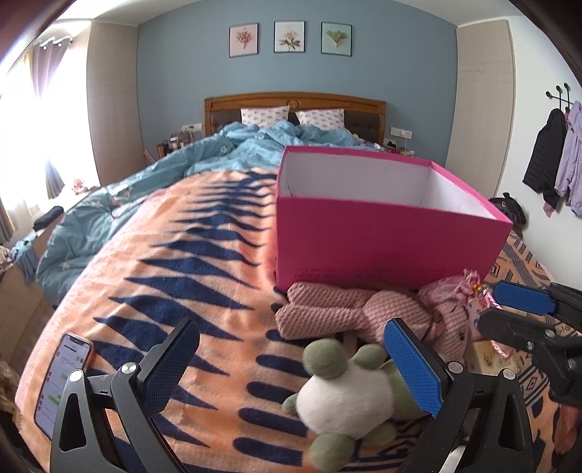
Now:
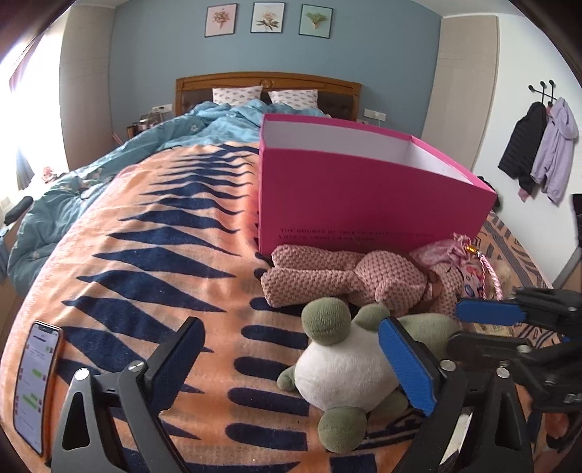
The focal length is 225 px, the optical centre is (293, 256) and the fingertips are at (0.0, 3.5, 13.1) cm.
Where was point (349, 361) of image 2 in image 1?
[341, 396]
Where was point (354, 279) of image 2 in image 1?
[360, 318]
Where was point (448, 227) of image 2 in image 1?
[461, 262]
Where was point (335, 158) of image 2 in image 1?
[347, 205]
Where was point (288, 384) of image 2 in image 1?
[291, 409]
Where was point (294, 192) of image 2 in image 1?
[308, 236]
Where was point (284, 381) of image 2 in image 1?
[288, 406]
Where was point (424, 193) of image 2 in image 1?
[436, 232]
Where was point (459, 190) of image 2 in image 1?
[473, 226]
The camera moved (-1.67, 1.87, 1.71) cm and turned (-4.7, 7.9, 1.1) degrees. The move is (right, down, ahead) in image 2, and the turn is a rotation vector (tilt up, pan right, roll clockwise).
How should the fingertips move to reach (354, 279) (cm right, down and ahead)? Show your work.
Match in image 1: (360, 318)
Lens distortion: too large to triangulate
Depth by eye ≈ 17.9 cm
Right of the camera ≈ 5.0 cm
Down from the camera ≈ 1.9 cm
From the fingertips = (right, down, depth) − fingertips = (5.0, 1.9, 17.9) − (0.0, 3.5, 13.1) = (5.0, -1.6, 4.8) cm
Is that point where the fingertips would close? no
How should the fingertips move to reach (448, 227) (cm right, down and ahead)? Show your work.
Match in image 1: (461, 262)
Lens distortion: too large to triangulate
Depth by eye ≈ 22.5 cm
Right of the camera ≈ 18.9 cm
Down from the camera ≈ -3.5 cm
From the fingertips = (right, down, depth) − fingertips = (18.9, -3.5, 22.5) − (0.0, 3.5, 13.1) = (18.9, -7.0, 9.4) cm
Is that point where the fingertips would close? no
